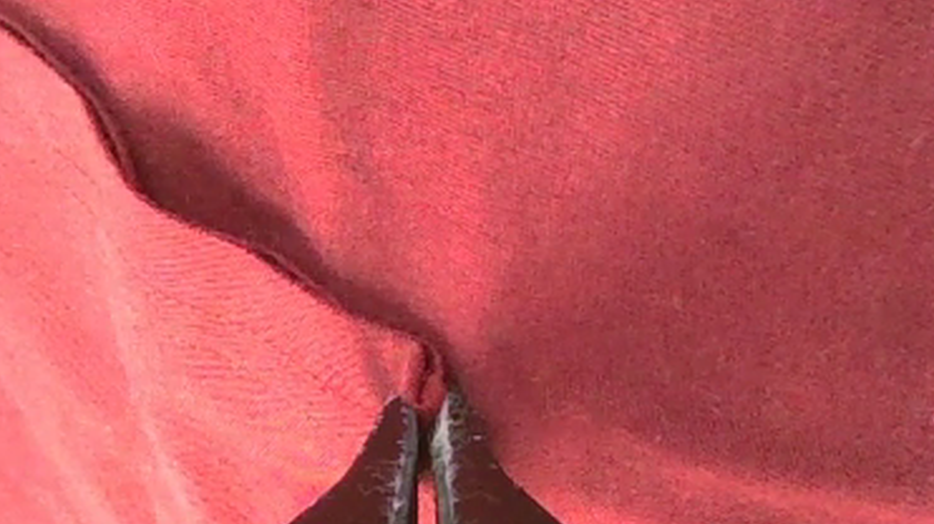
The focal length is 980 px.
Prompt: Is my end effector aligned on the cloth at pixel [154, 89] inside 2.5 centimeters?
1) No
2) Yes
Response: 1

